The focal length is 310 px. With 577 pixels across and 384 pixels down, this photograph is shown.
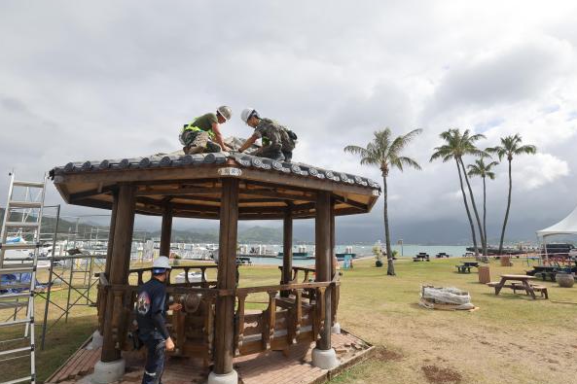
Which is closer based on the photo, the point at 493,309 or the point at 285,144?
the point at 285,144

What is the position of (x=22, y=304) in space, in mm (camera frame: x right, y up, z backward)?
(-5789, -2458, -6825)

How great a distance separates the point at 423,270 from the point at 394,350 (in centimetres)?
2313

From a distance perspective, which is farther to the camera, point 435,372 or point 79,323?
point 79,323

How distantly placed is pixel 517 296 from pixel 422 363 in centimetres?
1121

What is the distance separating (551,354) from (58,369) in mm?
10712

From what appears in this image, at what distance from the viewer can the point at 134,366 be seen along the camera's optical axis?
241 inches

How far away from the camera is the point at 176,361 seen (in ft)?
21.2

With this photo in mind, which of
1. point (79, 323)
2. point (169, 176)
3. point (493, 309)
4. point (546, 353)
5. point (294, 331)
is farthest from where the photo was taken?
point (493, 309)

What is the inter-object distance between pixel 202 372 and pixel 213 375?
3.60 ft

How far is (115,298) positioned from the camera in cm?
559

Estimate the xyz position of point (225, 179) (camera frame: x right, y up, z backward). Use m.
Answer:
(-1.08, 0.22, -5.29)

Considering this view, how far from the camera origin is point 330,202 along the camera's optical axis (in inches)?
291

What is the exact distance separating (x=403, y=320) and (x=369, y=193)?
6.14 metres

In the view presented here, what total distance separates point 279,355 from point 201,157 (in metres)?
4.73

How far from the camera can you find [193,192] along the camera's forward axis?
5759 mm

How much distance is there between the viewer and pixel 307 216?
976 centimetres

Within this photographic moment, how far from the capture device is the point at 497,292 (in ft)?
50.5

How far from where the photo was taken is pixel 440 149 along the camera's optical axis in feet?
132

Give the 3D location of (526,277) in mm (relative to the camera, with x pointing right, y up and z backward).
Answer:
(11542, -4150, -14951)

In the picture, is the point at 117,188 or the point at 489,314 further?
the point at 489,314

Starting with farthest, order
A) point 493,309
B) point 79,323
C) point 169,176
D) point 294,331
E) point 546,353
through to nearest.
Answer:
point 493,309 > point 79,323 > point 546,353 > point 294,331 > point 169,176

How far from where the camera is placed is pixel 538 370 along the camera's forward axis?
254 inches
